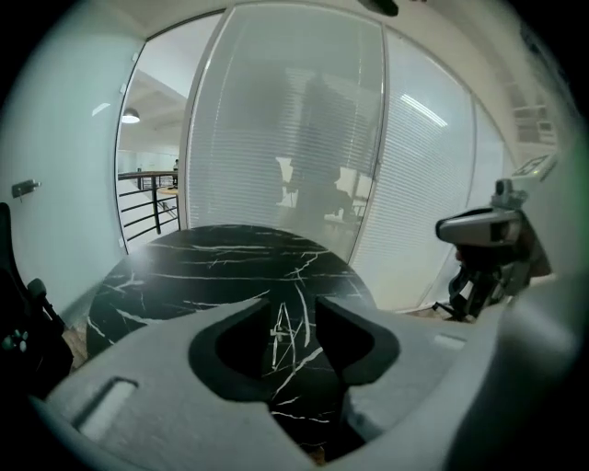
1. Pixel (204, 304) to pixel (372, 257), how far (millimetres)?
Roughly 944mm in a straight line.
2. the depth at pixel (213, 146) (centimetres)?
Roughly 62.4cm.
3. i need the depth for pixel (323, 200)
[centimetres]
That's 73.7cm.
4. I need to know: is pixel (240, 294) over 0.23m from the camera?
Yes.
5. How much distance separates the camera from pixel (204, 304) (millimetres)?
Close to 257mm.
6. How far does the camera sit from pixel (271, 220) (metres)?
It's about 0.774m away.
